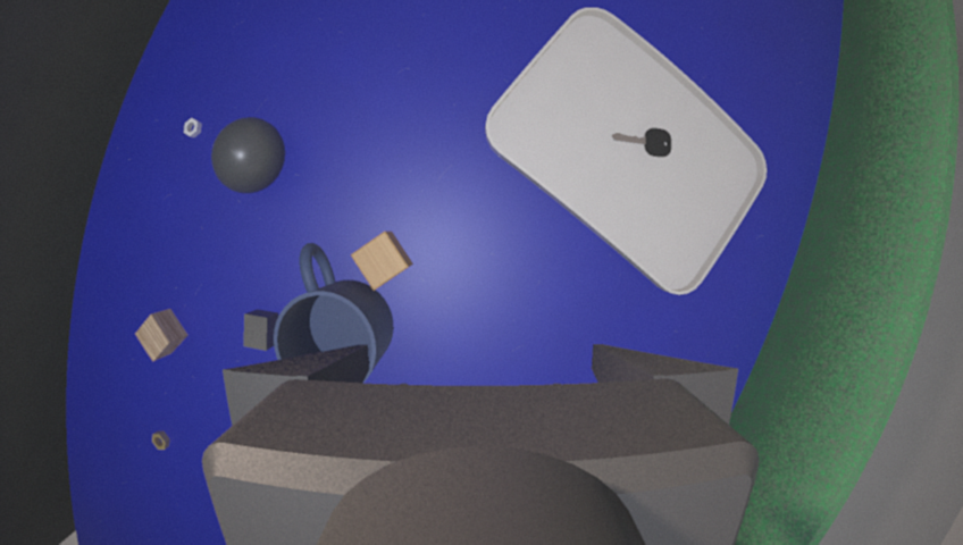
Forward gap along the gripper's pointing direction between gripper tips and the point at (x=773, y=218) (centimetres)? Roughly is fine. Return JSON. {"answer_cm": 23}
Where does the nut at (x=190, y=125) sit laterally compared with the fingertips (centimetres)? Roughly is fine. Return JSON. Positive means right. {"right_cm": -29}
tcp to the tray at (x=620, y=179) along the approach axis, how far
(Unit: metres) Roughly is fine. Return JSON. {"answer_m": 0.22}
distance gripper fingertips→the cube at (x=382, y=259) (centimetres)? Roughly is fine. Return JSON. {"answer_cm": 20}
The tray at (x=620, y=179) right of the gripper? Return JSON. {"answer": true}
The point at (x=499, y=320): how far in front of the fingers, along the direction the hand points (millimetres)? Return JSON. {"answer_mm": 220}
